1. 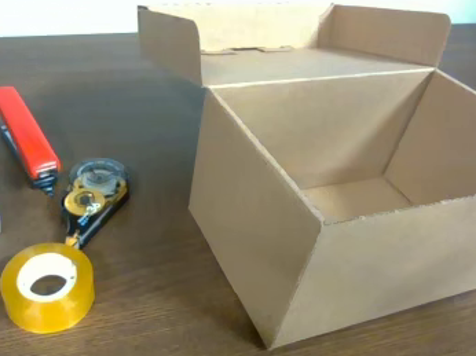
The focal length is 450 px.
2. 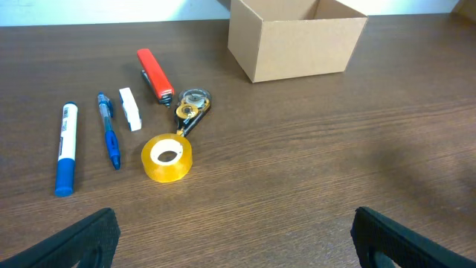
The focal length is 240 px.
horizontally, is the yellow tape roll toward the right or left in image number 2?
left
